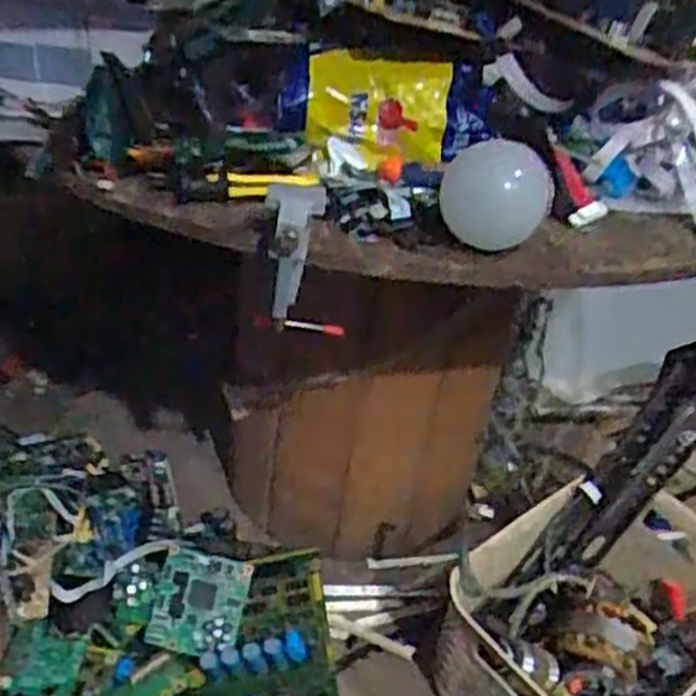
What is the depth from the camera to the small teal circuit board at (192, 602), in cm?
83.0
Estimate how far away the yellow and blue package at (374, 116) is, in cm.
63.1
